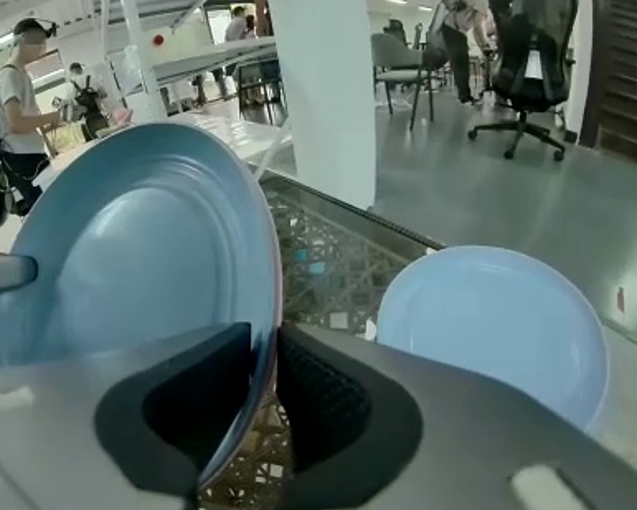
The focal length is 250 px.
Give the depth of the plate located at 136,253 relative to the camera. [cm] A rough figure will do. Looks like 14cm.
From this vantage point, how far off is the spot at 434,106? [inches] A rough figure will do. It's about 91in away.
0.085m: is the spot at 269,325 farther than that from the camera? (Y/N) Y
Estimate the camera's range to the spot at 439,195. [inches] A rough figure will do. The depth is 45in.
